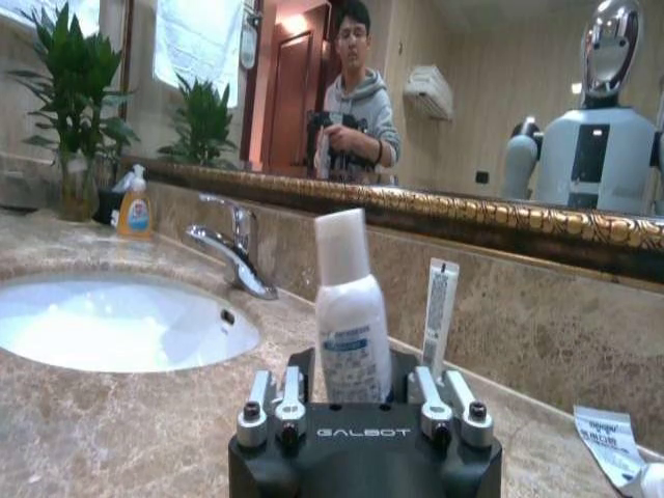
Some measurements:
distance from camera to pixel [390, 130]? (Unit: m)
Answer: 1.689
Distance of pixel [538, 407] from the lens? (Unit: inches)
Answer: 15.7
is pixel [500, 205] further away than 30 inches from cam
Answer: No.
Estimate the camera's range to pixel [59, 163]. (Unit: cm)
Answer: 101.8
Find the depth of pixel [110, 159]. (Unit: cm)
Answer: 118.3
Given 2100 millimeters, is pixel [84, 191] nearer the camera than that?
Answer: Yes.
